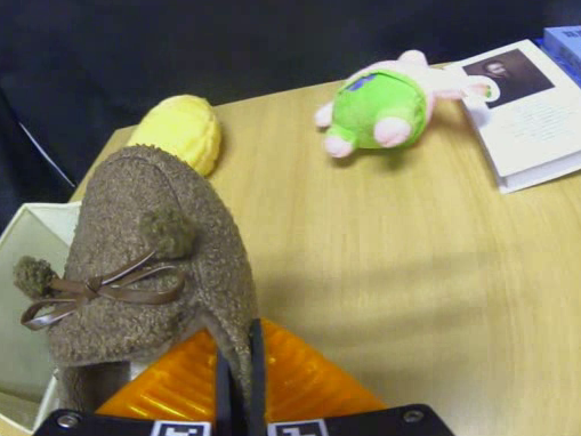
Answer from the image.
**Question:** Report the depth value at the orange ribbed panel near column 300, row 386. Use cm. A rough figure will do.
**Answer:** 10 cm

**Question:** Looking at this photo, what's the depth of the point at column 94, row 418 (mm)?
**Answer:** 69 mm

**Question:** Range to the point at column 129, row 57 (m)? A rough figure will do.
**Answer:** 0.69 m

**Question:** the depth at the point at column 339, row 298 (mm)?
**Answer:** 382 mm

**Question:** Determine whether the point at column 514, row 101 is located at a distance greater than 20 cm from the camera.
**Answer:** yes

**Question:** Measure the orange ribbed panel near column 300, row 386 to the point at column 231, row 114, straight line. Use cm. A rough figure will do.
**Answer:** 64 cm

